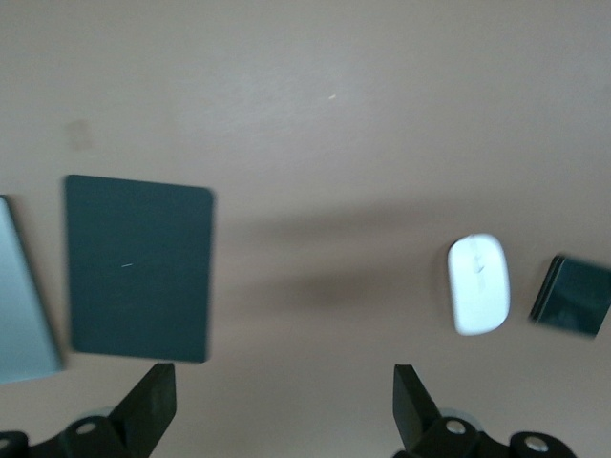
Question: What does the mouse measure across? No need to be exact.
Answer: Approximately 6 centimeters.

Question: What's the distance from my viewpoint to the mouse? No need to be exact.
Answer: Approximately 40 centimeters.

